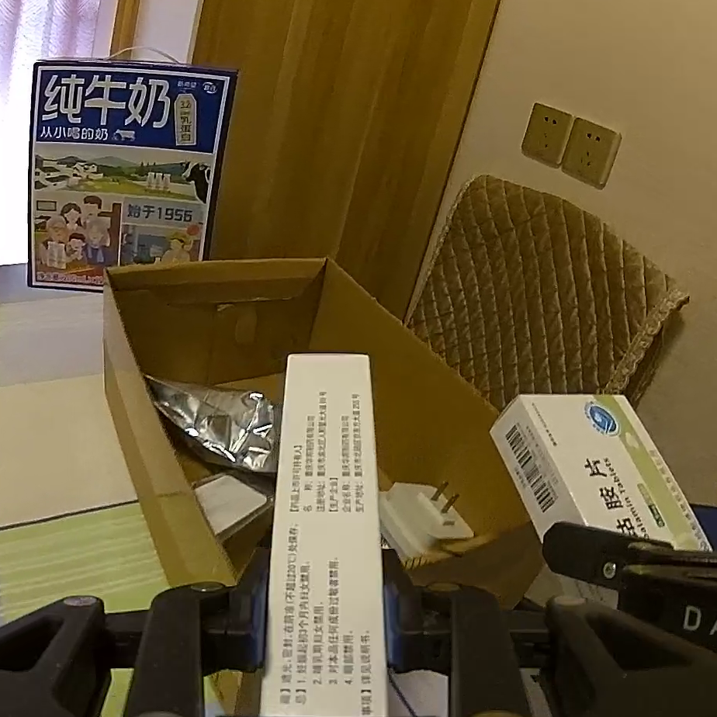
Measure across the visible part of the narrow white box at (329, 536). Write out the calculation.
True size ≈ 2.5 cm
Edges: (272, 536), (381, 536)
Size in the image = 381 − 272 = 109 px
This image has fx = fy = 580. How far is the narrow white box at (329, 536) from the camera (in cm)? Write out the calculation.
Distance = focal length × true size / size in the image = 580 × 2.5 / 109 = 13.3 cm
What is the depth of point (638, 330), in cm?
65.0
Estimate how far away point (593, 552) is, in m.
0.172
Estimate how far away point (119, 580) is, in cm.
36.3
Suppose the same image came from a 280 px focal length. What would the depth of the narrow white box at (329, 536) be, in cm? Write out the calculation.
Distance = focal length × true size / size in the image = 280 × 2.5 / 109 = 6.4 cm
